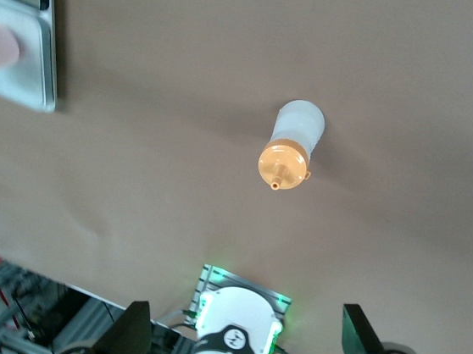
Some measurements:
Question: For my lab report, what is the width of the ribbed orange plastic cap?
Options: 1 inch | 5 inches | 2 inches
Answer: 2 inches

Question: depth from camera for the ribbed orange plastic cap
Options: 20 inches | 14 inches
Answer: 14 inches

